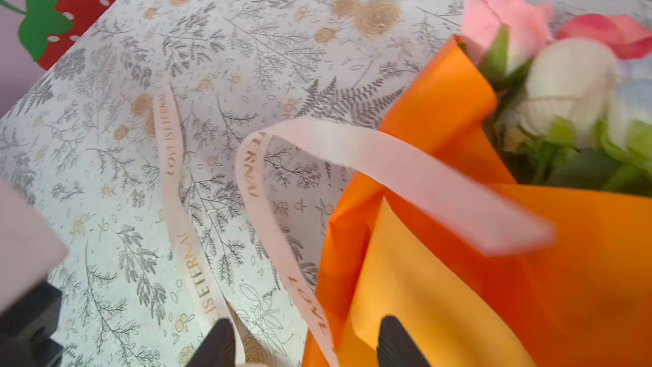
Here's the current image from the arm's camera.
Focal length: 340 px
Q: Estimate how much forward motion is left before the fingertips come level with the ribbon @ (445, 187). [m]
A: 0.083
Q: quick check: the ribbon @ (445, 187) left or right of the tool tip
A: right
